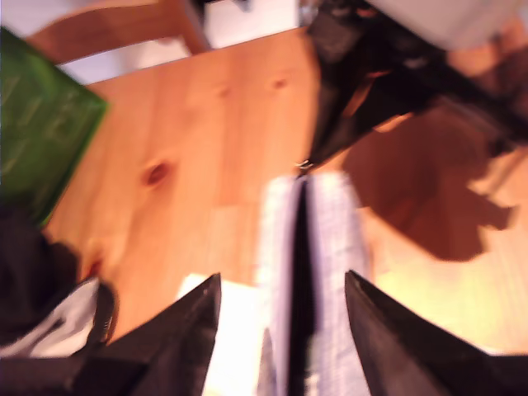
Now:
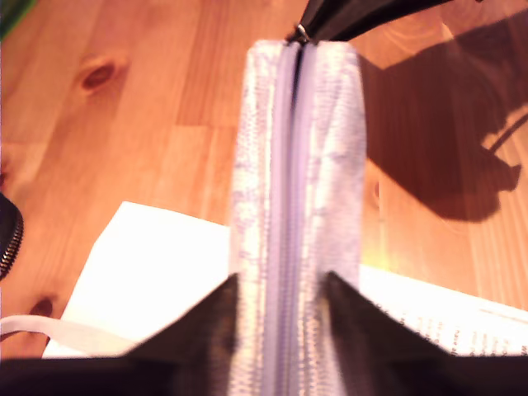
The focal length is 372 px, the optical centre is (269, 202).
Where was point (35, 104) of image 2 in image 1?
[115, 203]
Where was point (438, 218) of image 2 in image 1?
[433, 261]
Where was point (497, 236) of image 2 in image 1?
[485, 272]
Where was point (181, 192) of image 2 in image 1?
[227, 261]
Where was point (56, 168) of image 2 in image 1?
[135, 252]
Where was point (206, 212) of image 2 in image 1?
[247, 275]
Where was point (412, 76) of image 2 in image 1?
[401, 138]
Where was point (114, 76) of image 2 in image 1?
[168, 173]
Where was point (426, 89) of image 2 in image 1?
[414, 148]
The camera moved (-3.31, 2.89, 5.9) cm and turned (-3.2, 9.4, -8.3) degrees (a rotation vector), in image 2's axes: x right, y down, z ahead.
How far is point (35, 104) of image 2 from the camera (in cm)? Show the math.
Same point in image 1: (115, 203)
Lens distortion: small
Without the rotation = (115, 203) rotated by (3.2, -9.4, 8.3) degrees = (40, 152)
Shift in y = 152 - 104 = 48 px
Pixels from centre = 152 - 202 = -50 px
Depth = (focal length * move down - pixels from centre * move ahead) / shift = (372 * 2.89 - (-50) * 5.9) / 48 = (1075.08 - (-295)) / 48 = 1370.08 / 48 = 28.5 cm
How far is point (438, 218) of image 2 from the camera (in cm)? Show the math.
Same point in image 1: (433, 261)
Lens distortion: small
Without the rotation = (433, 261) rotated by (3.2, -9.4, 8.3) degrees = (356, 255)
Shift in x = 356 - 438 = -82 px
Pixels from centre = 356 - 269 = 87 px
Depth = (focal length * move right - pixels from centre * move ahead) / shift = (372 * (-3.31) - 87 * 5.9) / (-82) = (-1231.32 - 513.3) / (-82) = -1744.62 / (-82) = 21.3 cm
